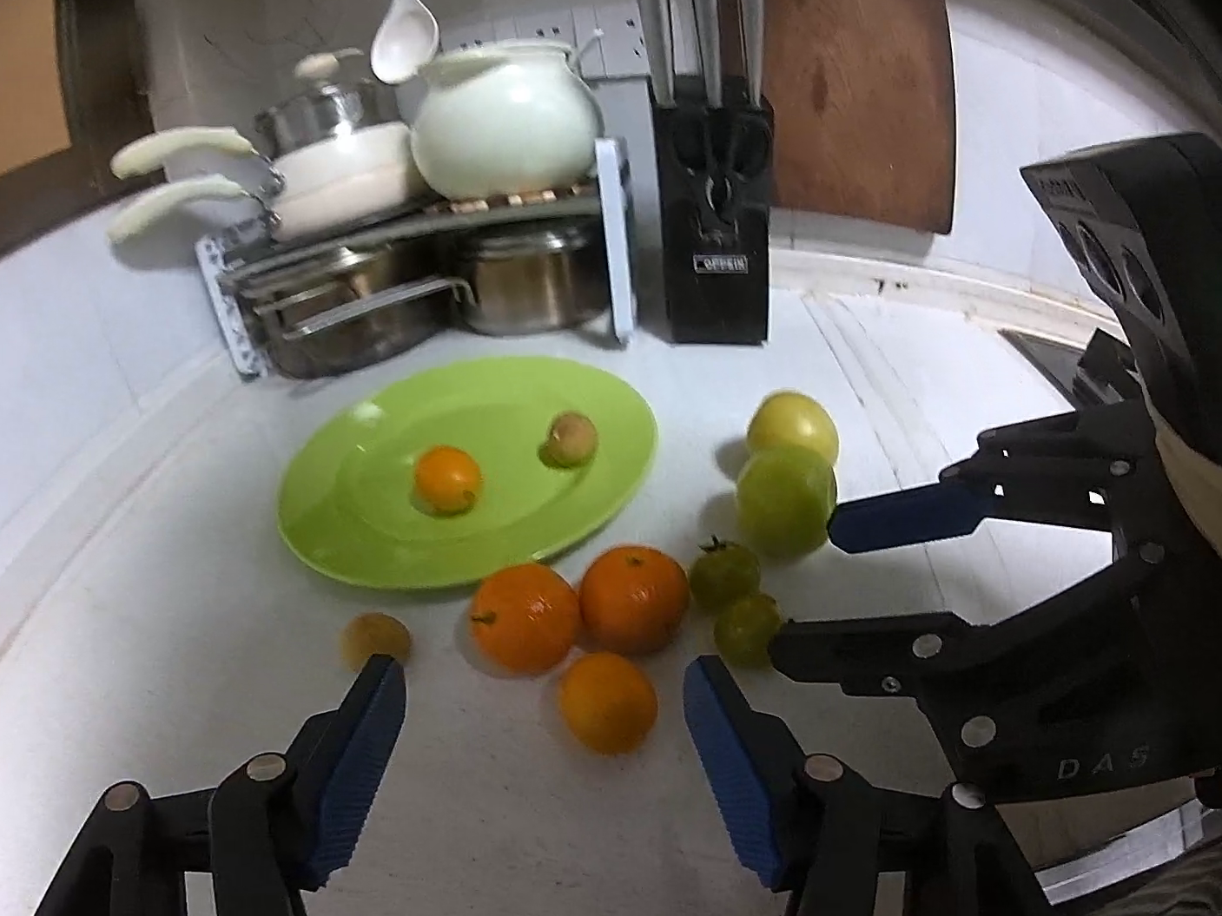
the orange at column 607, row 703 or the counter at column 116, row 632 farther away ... The counter
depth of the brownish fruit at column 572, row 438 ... 0.278 metres
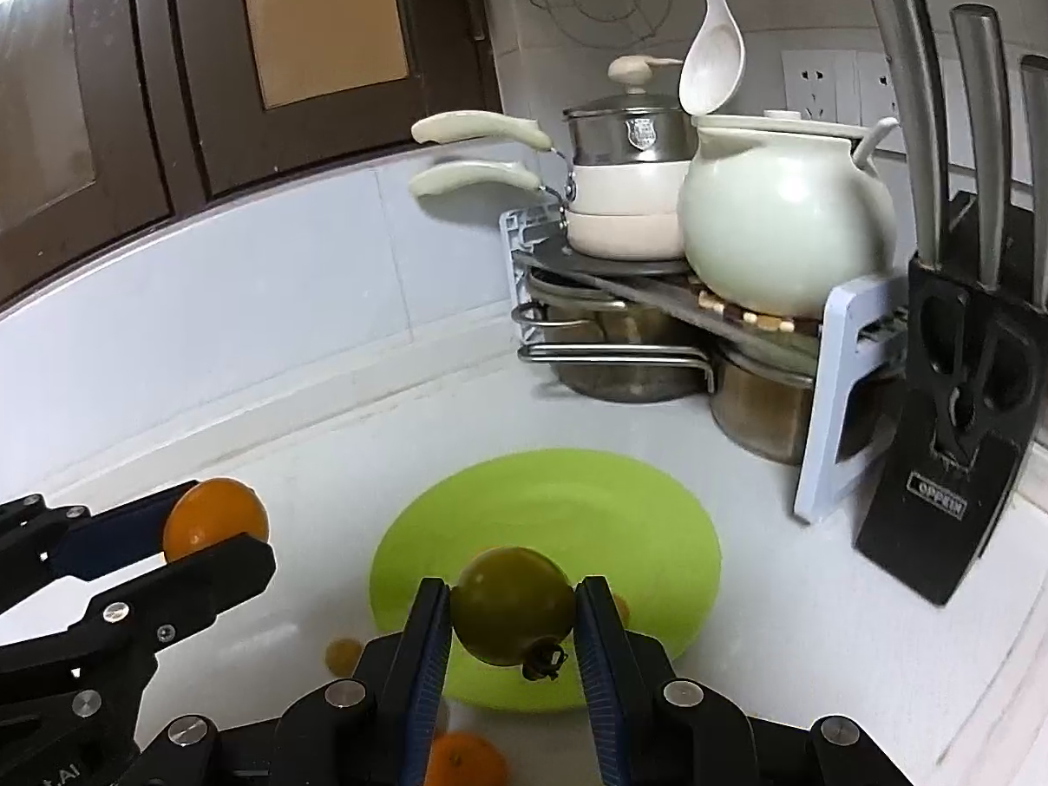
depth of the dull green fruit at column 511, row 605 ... 0.110 metres
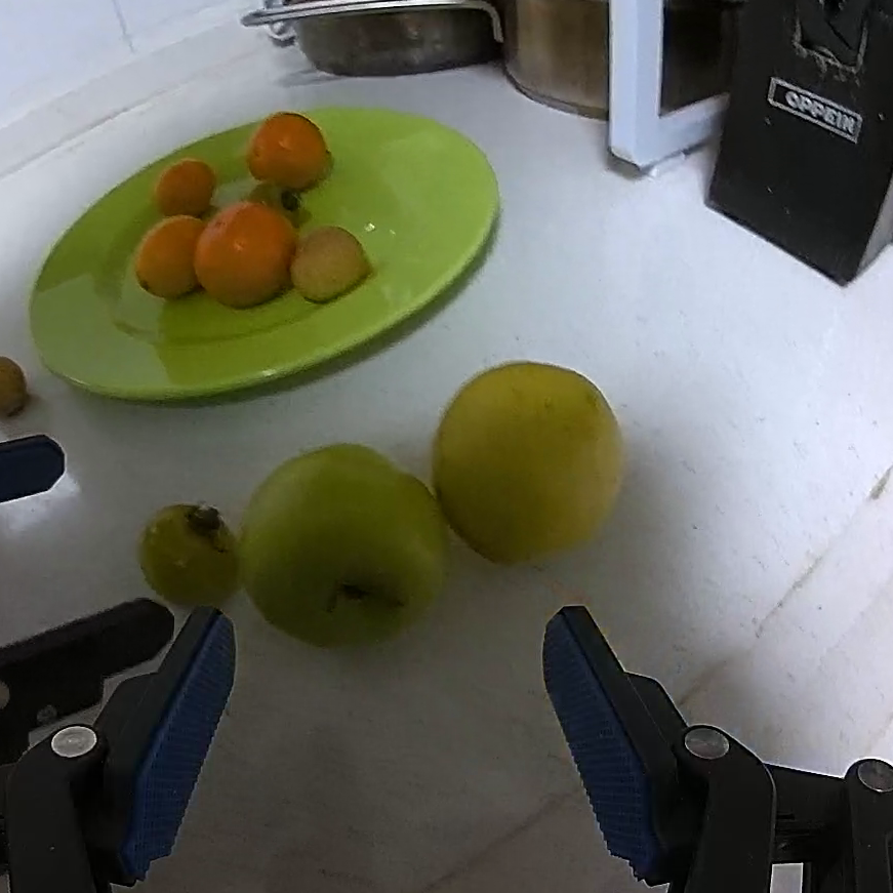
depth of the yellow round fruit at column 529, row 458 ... 0.139 metres
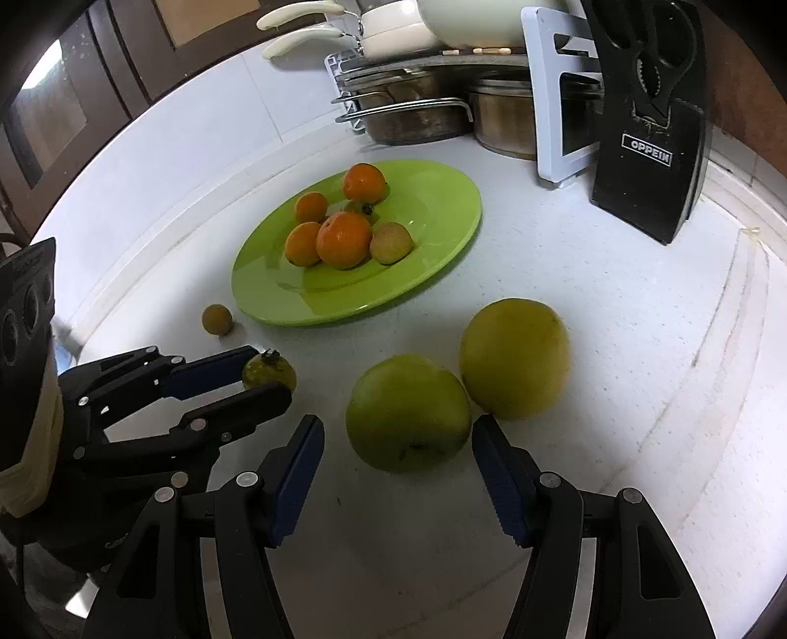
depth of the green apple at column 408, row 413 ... 0.100 metres
